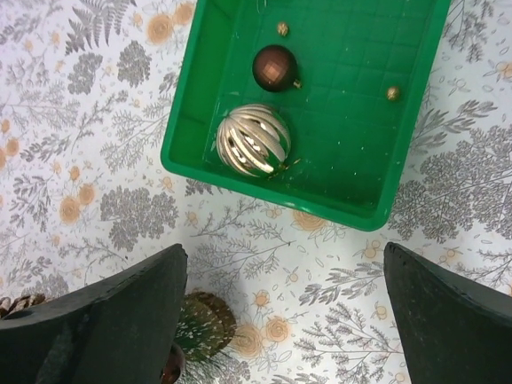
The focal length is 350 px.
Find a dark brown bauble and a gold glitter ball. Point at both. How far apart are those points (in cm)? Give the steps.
Dark brown bauble: at (275, 65), depth: about 35.0 cm
Gold glitter ball: at (282, 27), depth: about 38.2 cm
Difference across the image: about 5.6 cm
Depth difference = 38.2 - 35.0 = 3.2 cm
Straight-line distance = sqrt(difference across the image^2 + depth difference^2) = sqrt(5.6^2 + 3.2^2) = 6.4 cm
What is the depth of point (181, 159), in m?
0.389
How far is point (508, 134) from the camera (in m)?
0.319
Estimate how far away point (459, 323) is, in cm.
8.4
